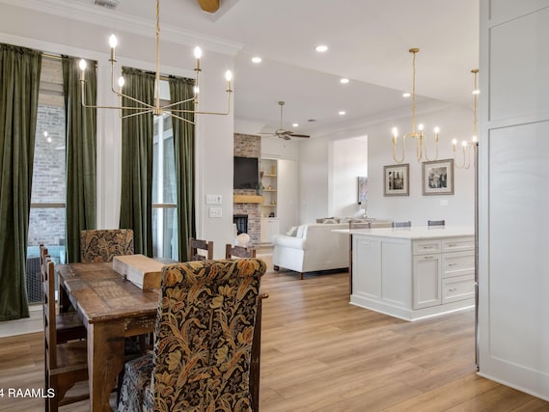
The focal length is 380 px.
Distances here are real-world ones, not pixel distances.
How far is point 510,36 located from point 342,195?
8155mm

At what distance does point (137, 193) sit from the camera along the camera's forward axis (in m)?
3.98

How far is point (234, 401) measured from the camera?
1.58m

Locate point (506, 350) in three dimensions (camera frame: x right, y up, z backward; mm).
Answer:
(1560, -974, -2568)

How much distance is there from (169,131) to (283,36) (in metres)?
1.64

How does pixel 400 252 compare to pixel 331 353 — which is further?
pixel 400 252

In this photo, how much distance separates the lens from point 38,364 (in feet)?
9.45

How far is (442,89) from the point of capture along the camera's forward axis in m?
6.21

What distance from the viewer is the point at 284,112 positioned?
29.0 ft

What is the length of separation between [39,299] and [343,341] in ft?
9.34

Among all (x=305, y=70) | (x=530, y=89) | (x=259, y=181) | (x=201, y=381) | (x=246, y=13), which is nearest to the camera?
(x=201, y=381)

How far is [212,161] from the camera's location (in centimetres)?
448

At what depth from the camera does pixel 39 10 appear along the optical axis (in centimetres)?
354

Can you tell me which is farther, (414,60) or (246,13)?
(414,60)

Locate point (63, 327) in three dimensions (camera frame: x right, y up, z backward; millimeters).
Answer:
(-1219, -701, -2224)

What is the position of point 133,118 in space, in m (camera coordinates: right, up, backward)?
(-1.45, 0.90, -3.96)

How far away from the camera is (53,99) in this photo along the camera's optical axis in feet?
12.1

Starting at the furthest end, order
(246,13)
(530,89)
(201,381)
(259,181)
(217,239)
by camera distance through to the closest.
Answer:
(259,181), (217,239), (246,13), (530,89), (201,381)

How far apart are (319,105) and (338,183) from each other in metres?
2.94

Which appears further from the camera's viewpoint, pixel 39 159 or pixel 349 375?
pixel 39 159

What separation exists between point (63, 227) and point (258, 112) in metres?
5.91

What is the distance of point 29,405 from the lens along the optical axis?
2.30 m

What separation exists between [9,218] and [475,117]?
7117 mm
